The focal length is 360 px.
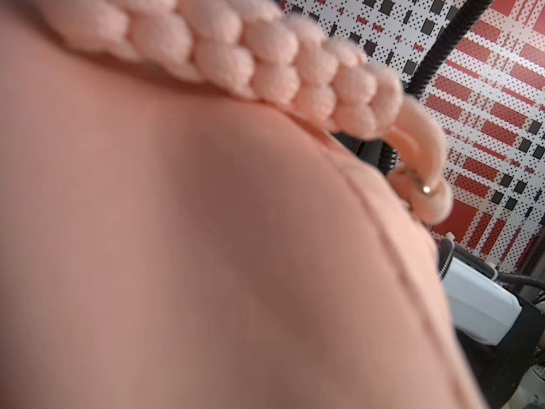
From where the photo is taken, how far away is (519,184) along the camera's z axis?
0.668 meters

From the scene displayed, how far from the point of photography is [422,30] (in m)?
0.613

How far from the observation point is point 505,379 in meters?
0.362

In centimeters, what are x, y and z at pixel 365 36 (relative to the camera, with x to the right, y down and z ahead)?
(16.3, -27.4, 62.3)

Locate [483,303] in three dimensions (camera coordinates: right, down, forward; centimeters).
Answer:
(19.7, 8.6, 33.4)

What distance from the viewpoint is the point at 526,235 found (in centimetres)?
69.2

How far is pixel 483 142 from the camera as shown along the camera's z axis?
0.653 m

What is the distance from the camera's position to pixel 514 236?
0.694 m

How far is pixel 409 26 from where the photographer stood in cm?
61.3

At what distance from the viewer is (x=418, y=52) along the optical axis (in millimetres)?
622

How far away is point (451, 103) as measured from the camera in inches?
25.19

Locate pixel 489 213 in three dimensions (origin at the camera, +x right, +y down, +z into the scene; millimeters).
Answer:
(420, 17, 686)
